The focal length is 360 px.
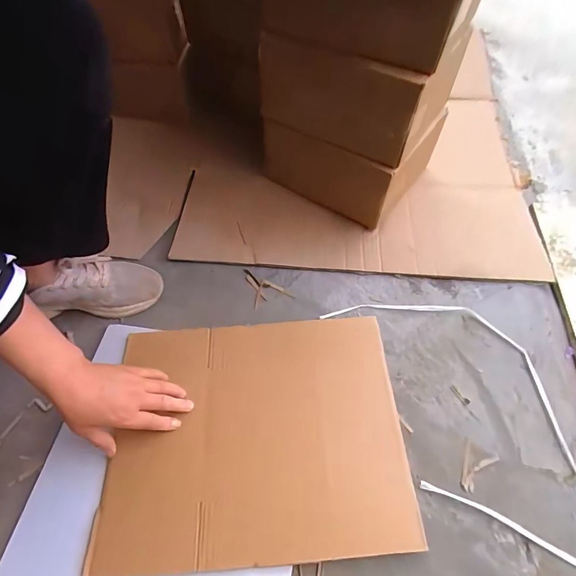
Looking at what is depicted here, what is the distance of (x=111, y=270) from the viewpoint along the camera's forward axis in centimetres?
56.7

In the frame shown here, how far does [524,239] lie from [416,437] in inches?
16.87

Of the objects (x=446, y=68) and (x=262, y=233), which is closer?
(x=446, y=68)

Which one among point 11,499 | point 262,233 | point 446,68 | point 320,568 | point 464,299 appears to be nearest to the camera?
point 320,568

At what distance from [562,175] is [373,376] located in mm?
721

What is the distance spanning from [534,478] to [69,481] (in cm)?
59.6

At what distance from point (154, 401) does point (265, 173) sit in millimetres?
498

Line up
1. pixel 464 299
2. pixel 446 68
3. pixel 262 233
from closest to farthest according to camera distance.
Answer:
1. pixel 446 68
2. pixel 464 299
3. pixel 262 233

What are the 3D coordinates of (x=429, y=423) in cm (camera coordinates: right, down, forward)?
(19.8, 18.9, 49.7)

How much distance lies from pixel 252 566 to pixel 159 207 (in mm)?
612

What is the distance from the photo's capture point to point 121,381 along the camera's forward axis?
419mm

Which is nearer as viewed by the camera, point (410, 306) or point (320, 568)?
point (320, 568)

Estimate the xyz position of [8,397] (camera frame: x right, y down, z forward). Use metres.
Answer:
(-0.418, 0.164, 0.532)

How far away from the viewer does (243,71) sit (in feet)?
2.681

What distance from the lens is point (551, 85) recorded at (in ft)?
3.294

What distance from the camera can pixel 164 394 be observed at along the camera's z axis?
46.0 cm

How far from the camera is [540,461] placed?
1.526ft

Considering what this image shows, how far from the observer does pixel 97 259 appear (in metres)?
0.572

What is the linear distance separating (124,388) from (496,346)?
538 millimetres

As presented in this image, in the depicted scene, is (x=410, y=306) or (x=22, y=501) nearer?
(x=22, y=501)

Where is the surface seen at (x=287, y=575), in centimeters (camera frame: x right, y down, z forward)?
(-0.1, 32.1, 39.8)

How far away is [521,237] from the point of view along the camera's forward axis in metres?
0.658

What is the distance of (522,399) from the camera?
0.509 metres
